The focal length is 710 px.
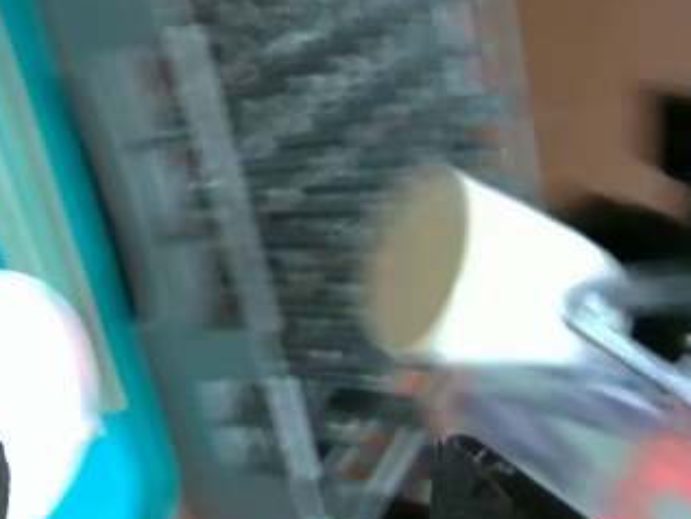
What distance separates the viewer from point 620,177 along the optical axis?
1011 mm

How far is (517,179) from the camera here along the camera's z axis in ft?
2.63

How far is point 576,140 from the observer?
1.01 meters

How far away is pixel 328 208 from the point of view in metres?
0.59

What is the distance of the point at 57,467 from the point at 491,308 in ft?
0.69

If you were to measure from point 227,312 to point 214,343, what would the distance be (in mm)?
23

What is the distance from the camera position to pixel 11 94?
330 mm

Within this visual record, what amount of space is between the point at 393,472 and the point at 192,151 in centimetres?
26.7

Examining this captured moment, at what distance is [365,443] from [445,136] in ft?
1.28

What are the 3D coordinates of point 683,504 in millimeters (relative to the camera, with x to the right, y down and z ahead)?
(509, 374, 1215)

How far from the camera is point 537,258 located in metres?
0.29

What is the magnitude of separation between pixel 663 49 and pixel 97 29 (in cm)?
79.6

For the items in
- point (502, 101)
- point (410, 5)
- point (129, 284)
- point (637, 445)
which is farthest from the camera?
point (637, 445)

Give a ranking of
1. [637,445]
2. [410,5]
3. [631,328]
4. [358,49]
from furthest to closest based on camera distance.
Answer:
1. [637,445]
2. [410,5]
3. [358,49]
4. [631,328]

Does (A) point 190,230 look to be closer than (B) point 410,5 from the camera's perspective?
Yes

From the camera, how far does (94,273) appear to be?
1.234ft

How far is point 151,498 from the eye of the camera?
0.42 meters

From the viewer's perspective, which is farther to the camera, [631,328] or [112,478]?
[112,478]

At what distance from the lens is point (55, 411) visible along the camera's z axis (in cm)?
32.5

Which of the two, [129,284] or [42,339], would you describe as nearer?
[42,339]

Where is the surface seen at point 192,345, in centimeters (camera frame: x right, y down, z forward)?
(-8.6, 4.8, 39.4)

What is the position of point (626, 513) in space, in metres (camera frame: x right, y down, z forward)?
(0.445, 0.409, 1.266)

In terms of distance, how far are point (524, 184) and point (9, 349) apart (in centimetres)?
62.4
